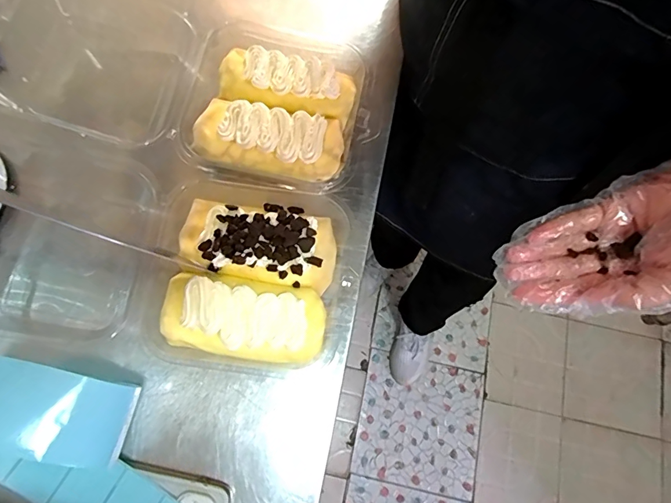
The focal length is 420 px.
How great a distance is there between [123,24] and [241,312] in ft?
1.00

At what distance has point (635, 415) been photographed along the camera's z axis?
3.708 ft

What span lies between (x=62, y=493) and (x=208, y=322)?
14.8cm

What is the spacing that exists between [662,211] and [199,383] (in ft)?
1.12

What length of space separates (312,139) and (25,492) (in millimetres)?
312

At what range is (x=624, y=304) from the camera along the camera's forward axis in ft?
0.95

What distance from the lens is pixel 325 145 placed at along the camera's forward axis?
0.33 m

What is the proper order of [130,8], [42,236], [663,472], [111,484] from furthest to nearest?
[663,472]
[130,8]
[42,236]
[111,484]

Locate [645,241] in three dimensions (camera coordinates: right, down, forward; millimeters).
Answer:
(203, -7, 293)

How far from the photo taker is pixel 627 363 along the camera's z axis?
115.9 centimetres

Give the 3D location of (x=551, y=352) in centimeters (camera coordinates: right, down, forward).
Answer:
(55.8, 26.4, 114.1)

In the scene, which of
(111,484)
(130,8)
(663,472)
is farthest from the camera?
(663,472)

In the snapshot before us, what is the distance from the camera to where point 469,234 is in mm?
557

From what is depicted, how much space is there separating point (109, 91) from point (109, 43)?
42 mm

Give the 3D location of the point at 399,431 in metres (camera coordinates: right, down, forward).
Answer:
(0.154, 0.443, 1.050)

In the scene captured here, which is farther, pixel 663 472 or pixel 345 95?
pixel 663 472

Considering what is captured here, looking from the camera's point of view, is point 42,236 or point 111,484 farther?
point 42,236

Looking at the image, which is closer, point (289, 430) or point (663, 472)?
point (289, 430)

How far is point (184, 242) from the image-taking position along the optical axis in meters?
0.30

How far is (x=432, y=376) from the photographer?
3.610 ft

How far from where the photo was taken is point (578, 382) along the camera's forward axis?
1.13 m

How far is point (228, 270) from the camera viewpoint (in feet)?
0.99

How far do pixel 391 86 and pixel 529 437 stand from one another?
102.8 centimetres
